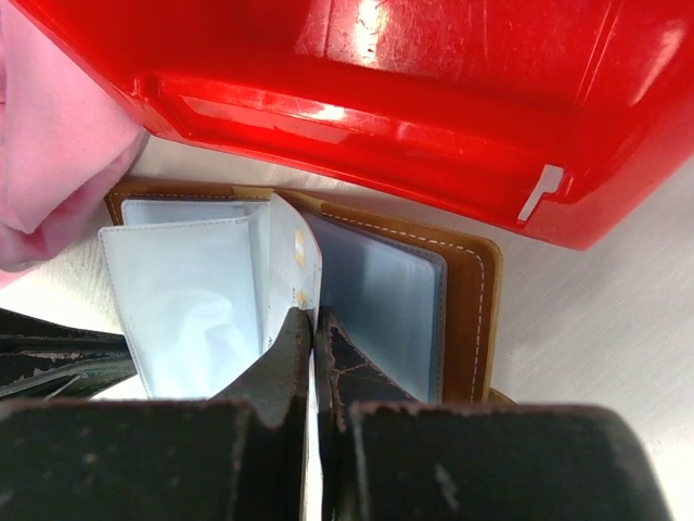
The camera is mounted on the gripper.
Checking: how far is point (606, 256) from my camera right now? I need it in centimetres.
13.3
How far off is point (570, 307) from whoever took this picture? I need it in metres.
0.141
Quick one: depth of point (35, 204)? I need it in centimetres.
14.8
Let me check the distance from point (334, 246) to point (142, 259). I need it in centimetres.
7.4
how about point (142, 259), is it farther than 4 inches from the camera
yep
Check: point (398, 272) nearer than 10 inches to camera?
yep
